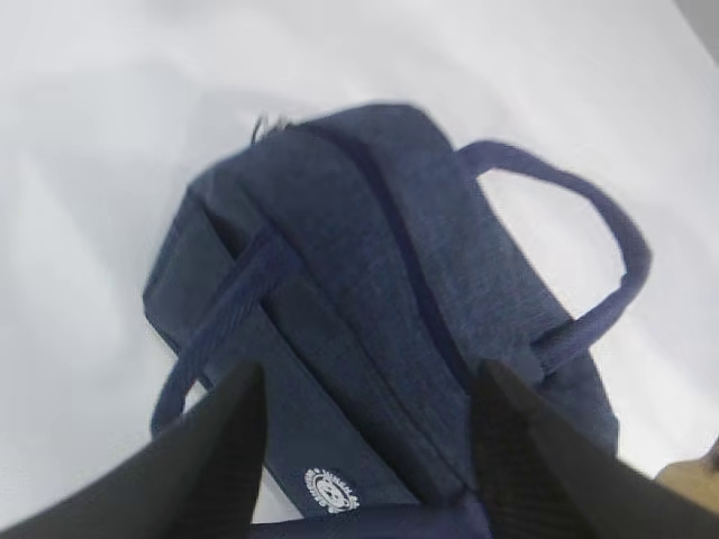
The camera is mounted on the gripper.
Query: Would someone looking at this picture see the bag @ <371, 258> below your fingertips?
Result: no
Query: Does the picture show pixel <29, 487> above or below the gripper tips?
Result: below
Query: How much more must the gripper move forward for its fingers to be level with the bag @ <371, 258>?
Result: 10.0 cm
